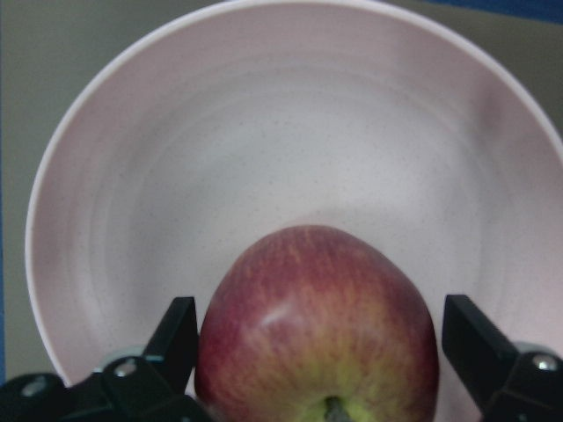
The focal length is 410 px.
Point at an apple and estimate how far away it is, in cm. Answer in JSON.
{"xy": [318, 333], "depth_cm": 10.3}
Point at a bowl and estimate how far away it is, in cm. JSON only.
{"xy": [252, 119], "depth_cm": 15.1}
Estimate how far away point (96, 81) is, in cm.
13.0
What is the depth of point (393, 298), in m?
0.11
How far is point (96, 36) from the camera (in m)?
0.15
